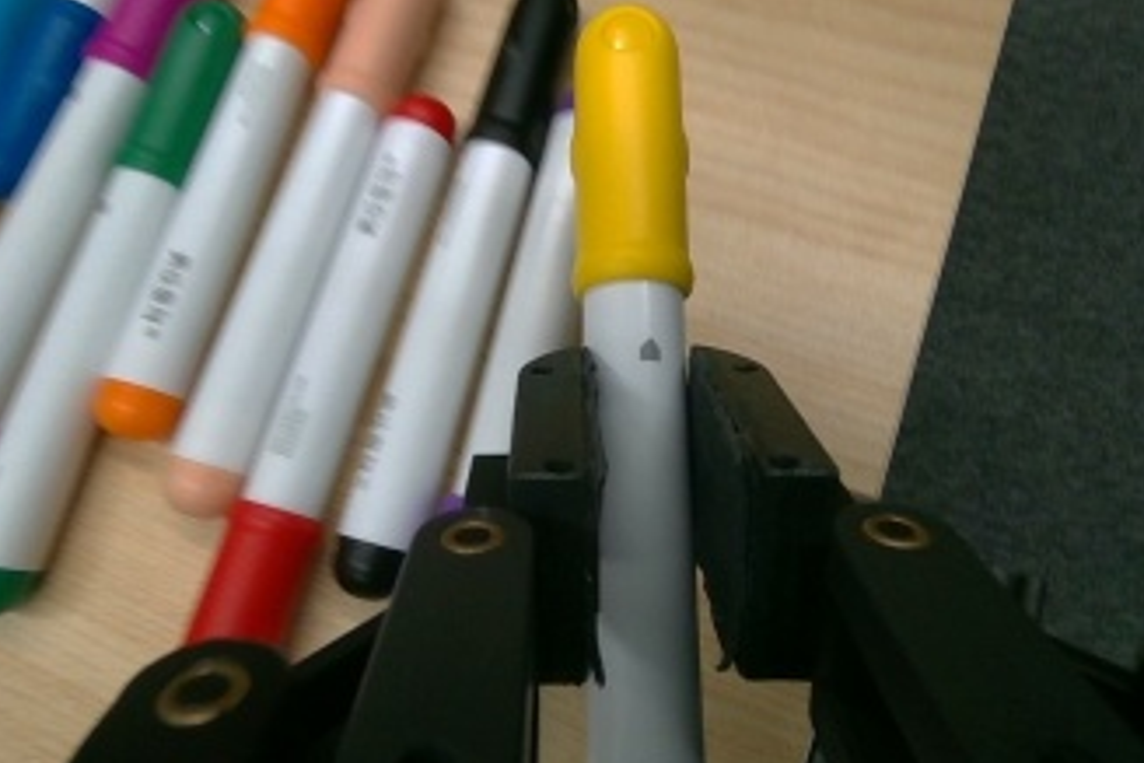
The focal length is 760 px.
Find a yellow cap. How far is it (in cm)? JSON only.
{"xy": [627, 78], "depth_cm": 11.3}
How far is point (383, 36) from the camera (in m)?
0.170
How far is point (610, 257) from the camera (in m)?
0.106
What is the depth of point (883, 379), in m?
0.153
